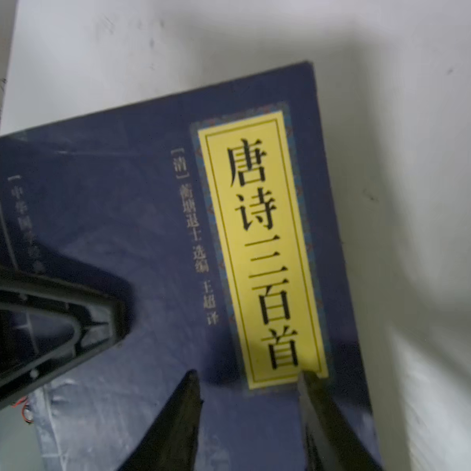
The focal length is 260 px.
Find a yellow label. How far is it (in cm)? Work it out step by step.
Location: (245, 146)
Opposite edges: (223, 258), (304, 243)
Size in pixels = sqrt((304 - 223)^2 + (258 - 243)^2) = 82 px
Actual size: about 2.9 cm
Depth = focal length * actual size / size in pixels = 260 * 2.9 / 82 = 9.2 cm
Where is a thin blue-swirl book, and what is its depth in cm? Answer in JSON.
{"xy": [166, 201], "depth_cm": 9.5}
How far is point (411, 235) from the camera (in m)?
0.107
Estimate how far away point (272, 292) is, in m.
0.093
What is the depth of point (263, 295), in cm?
9.3
